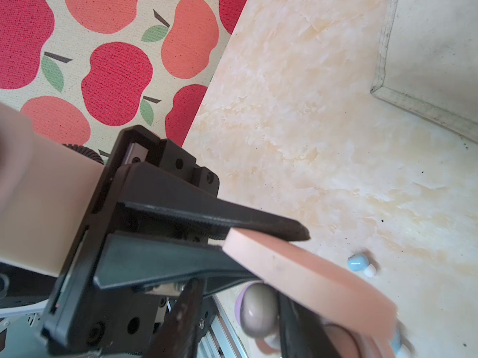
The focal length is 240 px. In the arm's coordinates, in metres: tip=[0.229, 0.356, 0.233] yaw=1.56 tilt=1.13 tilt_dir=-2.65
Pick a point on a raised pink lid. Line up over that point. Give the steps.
Raised pink lid: pixel (320, 283)
Where the gripper would land: (239, 292)
Error right in the picture ≈ 0.041 m
Error up in the picture ≈ 0.004 m
Picture right, in the arm's axes = (cos(yaw), sin(yaw)) = (cos(1.56), sin(1.56)) = (0.011, 1.000)
Picture up, in the arm's axes = (-sin(yaw), cos(yaw)) = (-1.000, 0.011)
Move = error right * picture right + error up * picture up = 0.041 * (0.011, 1.000) + 0.004 * (-1.000, 0.011) = (-0.004, 0.041) m
New position = tip + move = (0.229, 0.356) + (-0.004, 0.041) = (0.225, 0.397) m
Length of the move = sqrt((-0.004)^2 + 0.041^2) = 0.041 m
Lined up before moving (within 0.02 m)? 0.041 >= 0.02, so no
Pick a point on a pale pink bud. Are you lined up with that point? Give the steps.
Pale pink bud: pixel (257, 310)
Where the gripper would land: (239, 292)
Error right in the picture ≈ 0.010 m
Error up in the picture ≈ -0.005 m
Picture right, in the arm's axes = (cos(yaw), sin(yaw)) = (cos(1.56), sin(1.56)) = (0.011, 1.000)
Picture up, in the arm's axes = (-sin(yaw), cos(yaw)) = (-1.000, 0.011)
Move = error right * picture right + error up * picture up = 0.010 * (0.011, 1.000) + (-0.005) * (-1.000, 0.011) = (0.005, 0.010) m
New position = tip + move = (0.229, 0.356) + (0.005, 0.010) = (0.234, 0.366) m
Length of the move = sqrt(0.005^2 + 0.010^2) = 0.011 m
Lined up (within 0.02 m)? 0.011 < 0.02, so yes
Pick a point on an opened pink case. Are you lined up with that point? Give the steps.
Opened pink case: pixel (376, 353)
Where the gripper would land: (239, 292)
Error right in the picture ≈ 0.042 m
Error up in the picture ≈ -0.014 m
Picture right, in the arm's axes = (cos(yaw), sin(yaw)) = (cos(1.56), sin(1.56)) = (0.011, 1.000)
Picture up, in the arm's axes = (-sin(yaw), cos(yaw)) = (-1.000, 0.011)
Move = error right * picture right + error up * picture up = 0.042 * (0.011, 1.000) + (-0.014) * (-1.000, 0.011) = (0.014, 0.042) m
New position = tip + move = (0.229, 0.356) + (0.014, 0.042) = (0.243, 0.398) m
Length of the move = sqrt(0.014^2 + 0.042^2) = 0.044 m
Lined up (within 0.02 m)? 0.044 >= 0.02, so no
